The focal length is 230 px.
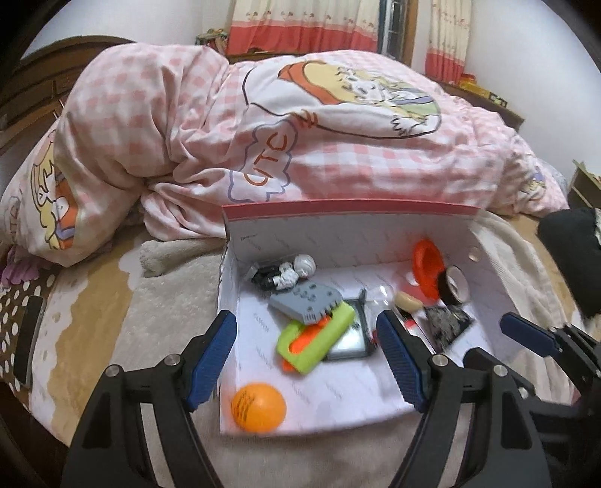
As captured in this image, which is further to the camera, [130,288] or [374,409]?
[130,288]

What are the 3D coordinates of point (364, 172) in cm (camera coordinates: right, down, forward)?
(6.5, -8.8, 23.8)

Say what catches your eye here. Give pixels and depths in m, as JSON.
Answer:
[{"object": "orange ball", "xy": [258, 407], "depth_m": 0.121}, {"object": "pink checked quilt", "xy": [338, 150], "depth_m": 0.249}]

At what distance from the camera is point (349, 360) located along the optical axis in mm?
182

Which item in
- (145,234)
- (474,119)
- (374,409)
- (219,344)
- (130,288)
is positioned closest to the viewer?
(219,344)

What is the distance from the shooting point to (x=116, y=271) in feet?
0.788

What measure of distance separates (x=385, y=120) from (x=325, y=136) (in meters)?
0.084

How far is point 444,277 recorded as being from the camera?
21.3 cm

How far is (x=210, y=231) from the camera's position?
242 millimetres

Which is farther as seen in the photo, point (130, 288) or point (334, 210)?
point (130, 288)

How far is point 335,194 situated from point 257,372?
0.196m

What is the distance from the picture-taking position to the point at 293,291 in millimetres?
206

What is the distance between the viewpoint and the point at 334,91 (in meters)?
0.257

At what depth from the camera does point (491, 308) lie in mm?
194

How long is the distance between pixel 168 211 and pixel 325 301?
0.713 feet

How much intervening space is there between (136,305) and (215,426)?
0.155 metres

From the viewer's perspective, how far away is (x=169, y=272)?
0.763 ft

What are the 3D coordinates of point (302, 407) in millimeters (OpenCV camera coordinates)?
(-2, 124, 152)
